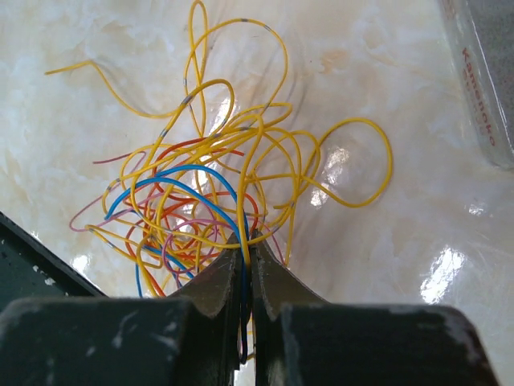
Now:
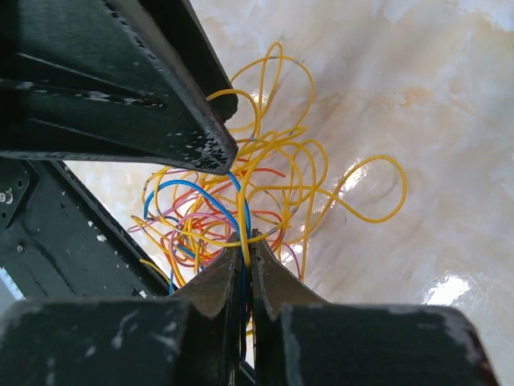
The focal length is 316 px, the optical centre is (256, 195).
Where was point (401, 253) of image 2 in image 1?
[354, 234]
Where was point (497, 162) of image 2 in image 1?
[432, 113]
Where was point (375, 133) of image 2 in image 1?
[300, 108]
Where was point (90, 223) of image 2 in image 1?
[35, 268]
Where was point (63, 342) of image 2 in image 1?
on the gripper
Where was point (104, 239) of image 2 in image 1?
[52, 282]
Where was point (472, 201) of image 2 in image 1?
[416, 161]
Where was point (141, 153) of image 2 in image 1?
moved
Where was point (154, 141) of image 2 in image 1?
moved
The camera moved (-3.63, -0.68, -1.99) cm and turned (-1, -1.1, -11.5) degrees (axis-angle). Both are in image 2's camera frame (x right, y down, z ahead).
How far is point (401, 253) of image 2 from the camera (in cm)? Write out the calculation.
In image 1: (354, 234)
Lens distortion: small
Corrected for the turn = (354, 234) rotated by (1, 1.1, 11.5) degrees = (351, 248)
Disparity in x = 351 − 401 = -50 px
Pixels from centre = 351 − 256 = 95 px
Depth = (focal length × move right − pixels from centre × move ahead) / disparity = (316 × (-3.63) − 95 × (-1.99)) / (-50) = (-1147.08 − (-189.05)) / (-50) = -958.03 / (-50) = 19.2 cm
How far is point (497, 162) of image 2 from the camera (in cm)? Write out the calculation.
In image 1: (432, 113)
Lens distortion: small
Corrected for the turn = (432, 113) rotated by (1, 1.1, 11.5) degrees = (454, 144)
Disparity in x = 454 − 497 = -43 px
Pixels from centre = 454 − 256 = 198 px
Depth = (focal length × move right − pixels from centre × move ahead) / disparity = (316 × (-3.63) − 198 × (-1.99)) / (-43) = (-1147.08 − (-394.02)) / (-43) = -753.06 / (-43) = 17.5 cm
